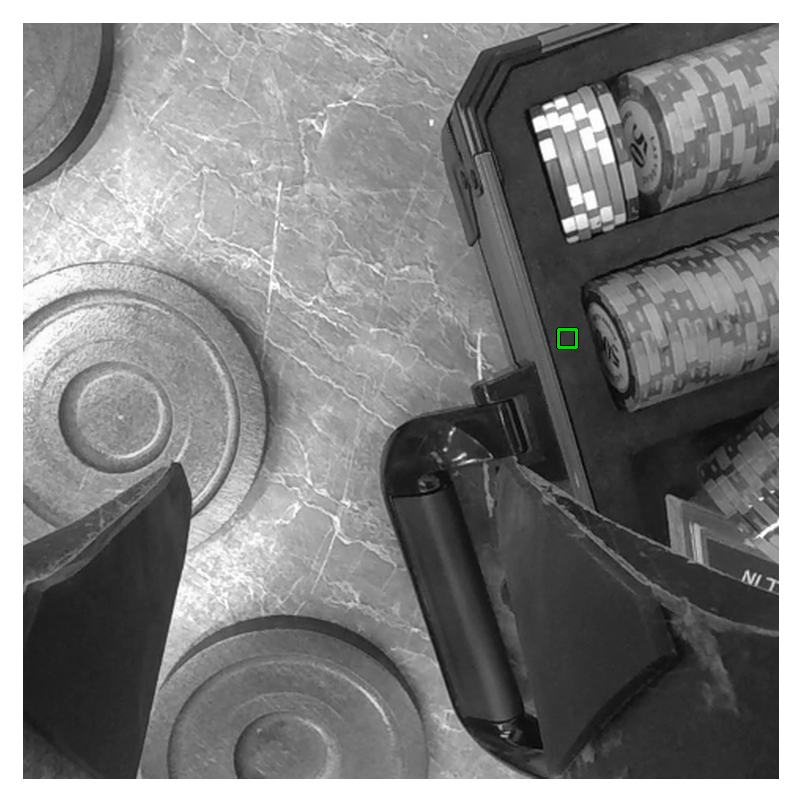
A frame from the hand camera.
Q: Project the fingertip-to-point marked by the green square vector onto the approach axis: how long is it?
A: 5.8 cm
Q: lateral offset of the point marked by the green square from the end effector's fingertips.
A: right by 6.5 cm
